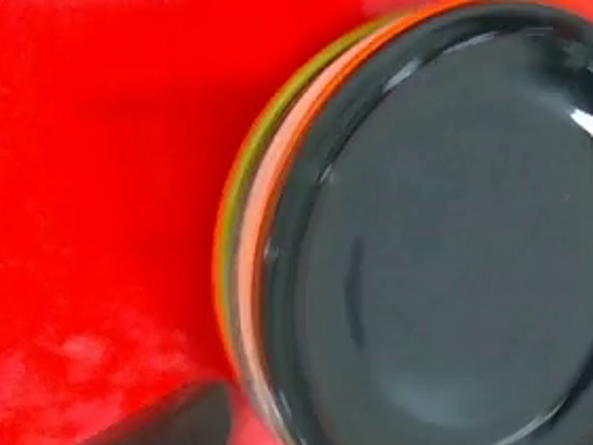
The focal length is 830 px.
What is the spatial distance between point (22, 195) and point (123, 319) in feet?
0.141

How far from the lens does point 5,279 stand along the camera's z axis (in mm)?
234

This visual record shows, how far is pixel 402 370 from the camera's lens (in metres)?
0.236

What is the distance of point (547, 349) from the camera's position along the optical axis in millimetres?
253

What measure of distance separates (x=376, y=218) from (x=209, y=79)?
63 mm

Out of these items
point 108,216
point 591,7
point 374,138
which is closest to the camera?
point 374,138

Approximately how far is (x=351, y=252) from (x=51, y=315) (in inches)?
3.31

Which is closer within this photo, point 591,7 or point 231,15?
point 231,15

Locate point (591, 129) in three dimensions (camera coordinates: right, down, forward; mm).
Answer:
(89, -29, 245)

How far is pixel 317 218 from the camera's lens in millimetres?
216

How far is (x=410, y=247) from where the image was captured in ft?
0.757

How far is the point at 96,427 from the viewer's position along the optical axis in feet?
0.812

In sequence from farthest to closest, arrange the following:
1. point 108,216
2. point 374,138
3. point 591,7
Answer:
point 591,7 → point 108,216 → point 374,138

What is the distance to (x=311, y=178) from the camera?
0.213 m

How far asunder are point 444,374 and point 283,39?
0.109 metres

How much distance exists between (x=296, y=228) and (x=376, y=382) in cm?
5.3

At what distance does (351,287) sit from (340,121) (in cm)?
4.5

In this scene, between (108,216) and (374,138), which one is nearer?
(374,138)

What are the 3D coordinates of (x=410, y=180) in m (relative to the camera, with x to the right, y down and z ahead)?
(0.031, -0.011, 0.227)

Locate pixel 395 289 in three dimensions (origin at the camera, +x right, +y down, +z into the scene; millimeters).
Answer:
(28, 19, 231)

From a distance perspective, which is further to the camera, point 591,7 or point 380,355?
point 591,7

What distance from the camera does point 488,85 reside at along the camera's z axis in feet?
0.758

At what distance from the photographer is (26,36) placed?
228mm
